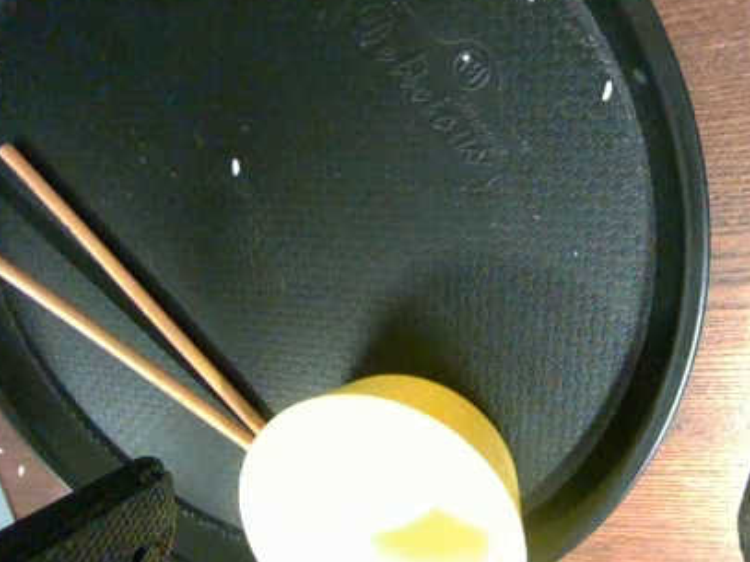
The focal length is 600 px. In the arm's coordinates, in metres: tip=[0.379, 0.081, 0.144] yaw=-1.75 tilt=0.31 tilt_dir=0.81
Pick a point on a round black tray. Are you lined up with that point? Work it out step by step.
Round black tray: at (362, 133)
Spot straight below the gripper: (553, 268)
Offset right in the picture ≈ -0.078 m
Offset up in the picture ≈ 0.050 m
Picture right, in the arm's axes = (cos(yaw), sin(yaw)) = (cos(-1.75), sin(-1.75)) = (-0.178, -0.984)
Picture up, in the arm's axes = (-sin(yaw), cos(yaw)) = (0.984, -0.178)
Move = offset right · picture right + offset up · picture up = -0.078 · (-0.178, -0.984) + 0.050 · (0.984, -0.178) = (0.063, 0.068) m
New position = tip + move = (0.379, 0.081) + (0.063, 0.068) = (0.442, 0.149) m
Length of the move = √(0.063² + 0.068²) = 0.093 m
Lined up (within 0.02 m)? 0.093 ≥ 0.02, so no
